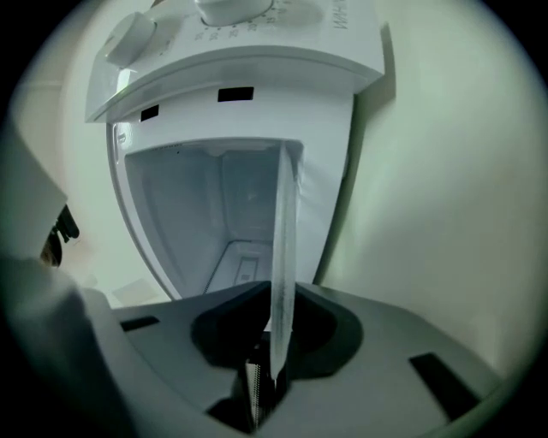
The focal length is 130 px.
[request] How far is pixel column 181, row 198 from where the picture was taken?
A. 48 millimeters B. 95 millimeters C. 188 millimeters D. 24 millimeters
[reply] C. 188 millimeters
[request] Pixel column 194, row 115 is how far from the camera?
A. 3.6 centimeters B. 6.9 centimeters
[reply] B. 6.9 centimeters
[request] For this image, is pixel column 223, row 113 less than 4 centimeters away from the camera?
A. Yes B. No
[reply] B. No
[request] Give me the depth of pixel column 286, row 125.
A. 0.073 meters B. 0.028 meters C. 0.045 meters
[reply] A. 0.073 meters
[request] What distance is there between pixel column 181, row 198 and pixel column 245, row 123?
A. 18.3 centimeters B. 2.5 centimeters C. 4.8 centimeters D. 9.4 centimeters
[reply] A. 18.3 centimeters
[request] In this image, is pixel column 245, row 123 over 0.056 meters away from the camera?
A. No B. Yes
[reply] B. Yes
